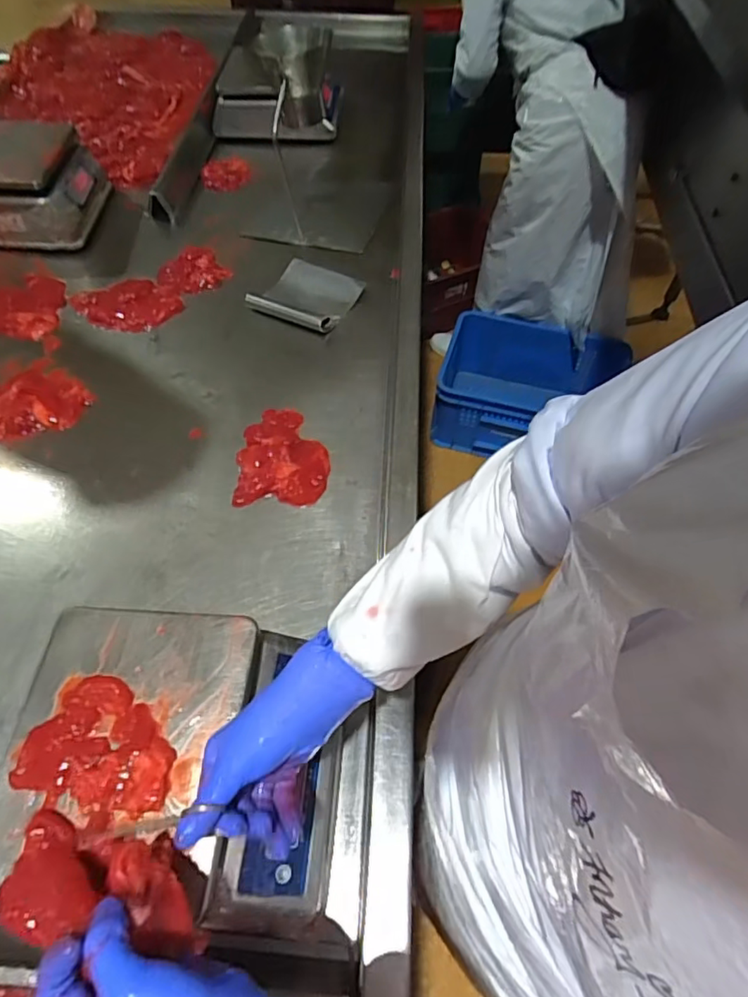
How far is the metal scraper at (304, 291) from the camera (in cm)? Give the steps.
Edges: (247, 293), (337, 325)
Actual size ~ 16.3 cm
Size in the image = sqrt((337 - 247)**2 + (325 - 293)**2) = 96 px
Focal length ~ 560 px
Depth = focal length * actual size / size in the image = 560 * 16.3 / 96 = 95.1 cm
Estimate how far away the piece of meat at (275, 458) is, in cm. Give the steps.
Edges: (236, 460), (330, 459)
Actual size ~ 12.7 cm
Size in the image = sqrt((330 - 236)**2 + (460 - 459)**2) = 94 px
Depth = focal length * actual size / size in the image = 560 * 12.7 / 94 = 75.7 cm
